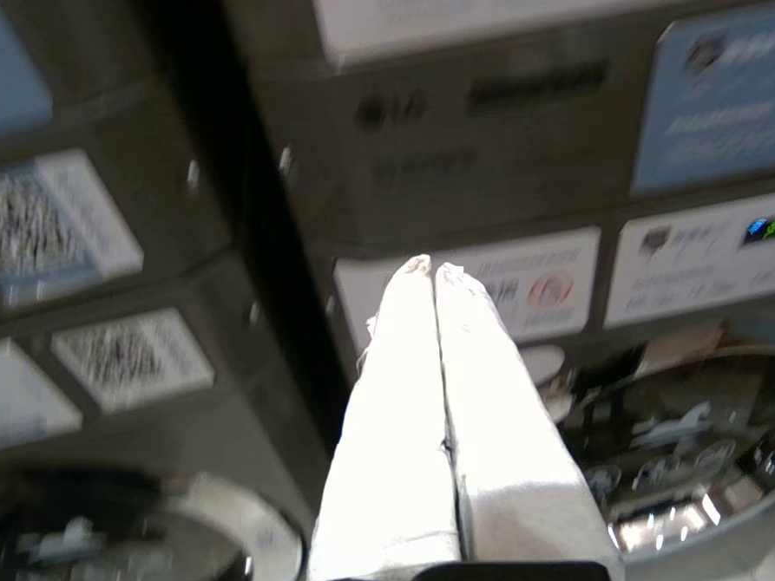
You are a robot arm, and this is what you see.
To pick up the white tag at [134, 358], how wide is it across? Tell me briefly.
The white tag at [134, 358]: about 3.9 in.
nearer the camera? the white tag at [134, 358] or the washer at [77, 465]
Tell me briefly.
Looks like the white tag.
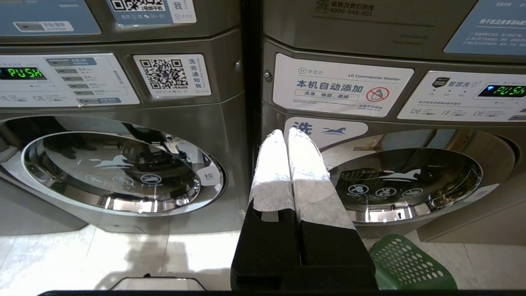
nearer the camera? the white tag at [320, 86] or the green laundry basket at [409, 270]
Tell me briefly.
Looks like the white tag.
